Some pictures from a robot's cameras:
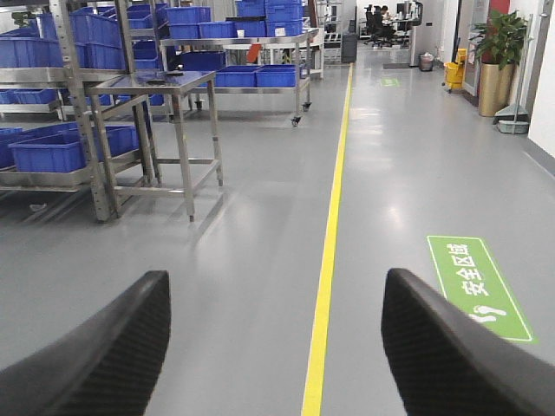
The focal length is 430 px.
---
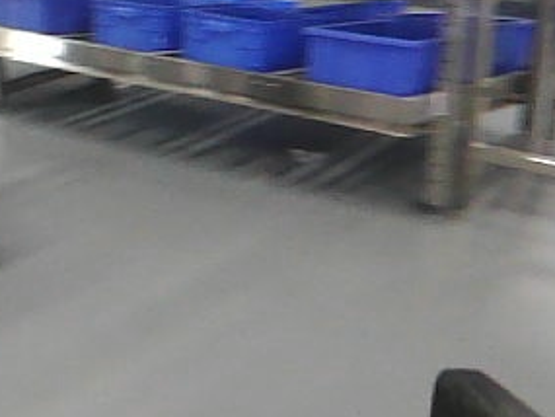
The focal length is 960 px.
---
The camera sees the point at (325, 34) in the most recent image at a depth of 2.6 metres.
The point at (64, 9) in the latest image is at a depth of 3.3 metres.
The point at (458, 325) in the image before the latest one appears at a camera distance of 0.1 metres.
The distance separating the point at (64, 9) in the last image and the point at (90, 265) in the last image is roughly 1.2 metres.
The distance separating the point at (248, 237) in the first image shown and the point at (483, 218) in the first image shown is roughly 1.3 metres.
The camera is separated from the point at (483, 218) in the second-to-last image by 2.4 metres.
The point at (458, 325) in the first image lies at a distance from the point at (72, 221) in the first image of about 2.8 metres.
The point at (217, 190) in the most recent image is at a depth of 2.9 metres.
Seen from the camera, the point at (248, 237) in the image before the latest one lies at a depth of 2.3 metres.
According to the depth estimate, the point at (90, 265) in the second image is 2.5 metres from the camera.
